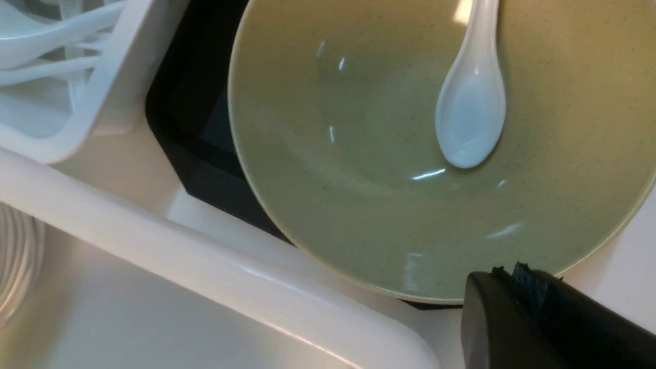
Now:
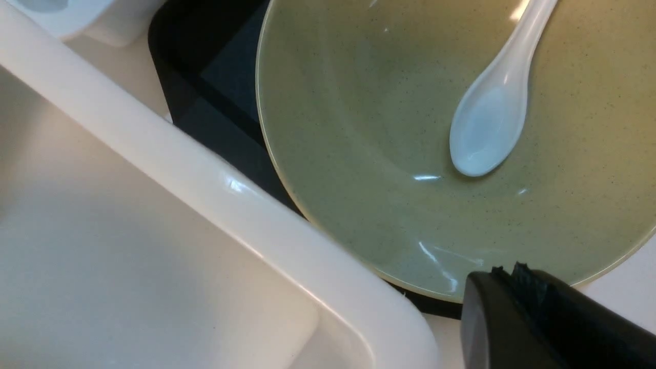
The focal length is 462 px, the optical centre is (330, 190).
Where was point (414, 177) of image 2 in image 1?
[413, 179]
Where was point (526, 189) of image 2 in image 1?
[523, 168]
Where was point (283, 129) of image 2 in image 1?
[270, 180]
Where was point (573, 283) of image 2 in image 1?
[578, 261]
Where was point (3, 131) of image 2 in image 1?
[53, 233]
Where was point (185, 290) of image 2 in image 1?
[236, 335]
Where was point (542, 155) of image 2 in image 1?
[532, 129]
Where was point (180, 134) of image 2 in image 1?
[164, 228]
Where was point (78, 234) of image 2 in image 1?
[135, 307]
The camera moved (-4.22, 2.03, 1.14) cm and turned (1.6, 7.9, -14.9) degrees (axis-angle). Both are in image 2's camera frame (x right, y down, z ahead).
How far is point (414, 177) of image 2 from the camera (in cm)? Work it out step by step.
Match in image 1: (413, 179)
Lens distortion: small
With the camera's turn undone = (413, 179) rotated by (-1.6, -7.9, 14.9) degrees = (348, 205)
Disparity in x = 348 - 414 = -66 px
Pixels from centre = 348 - 330 = 18 px
Depth = (focal length · move right - pixels from centre · move ahead) / disparity = (462 · (-4.22) - 18 · 1.14) / (-66) = (-1949.64 - 20.52) / (-66) = -1970.16 / (-66) = 29.9 cm
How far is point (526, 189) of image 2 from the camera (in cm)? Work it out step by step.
Match in image 1: (523, 168)
Lens distortion: small
With the camera's turn undone = (523, 168) rotated by (-1.6, -7.9, 14.9) degrees = (450, 222)
Disparity in x = 450 - 526 = -76 px
Pixels from centre = 450 - 330 = 120 px
Depth = (focal length · move right - pixels from centre · move ahead) / disparity = (462 · (-4.22) - 120 · 1.14) / (-76) = (-1949.64 - 136.8) / (-76) = -2086.44 / (-76) = 27.5 cm
